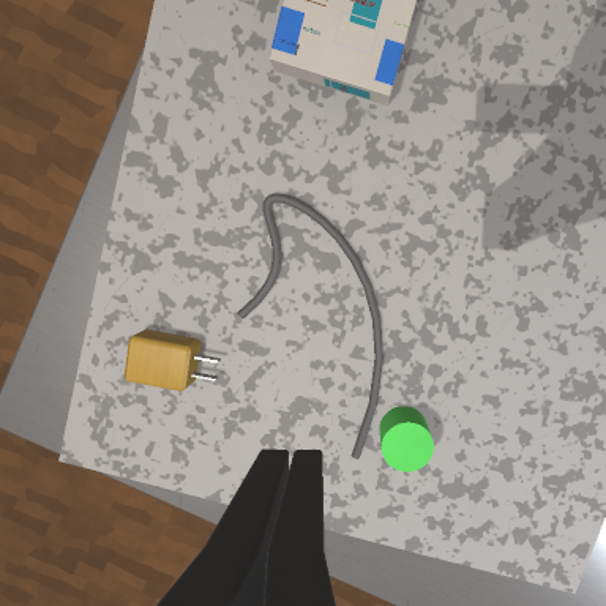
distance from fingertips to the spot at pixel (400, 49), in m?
0.267 m in a straight line.
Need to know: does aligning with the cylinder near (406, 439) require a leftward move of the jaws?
No.
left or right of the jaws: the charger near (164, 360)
Should be left.
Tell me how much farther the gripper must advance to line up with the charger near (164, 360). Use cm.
Roughly 21.2 cm ahead of the tips.
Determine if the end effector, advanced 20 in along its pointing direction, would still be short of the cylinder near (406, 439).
No.
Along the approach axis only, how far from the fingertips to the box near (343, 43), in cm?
20.9 cm forward.
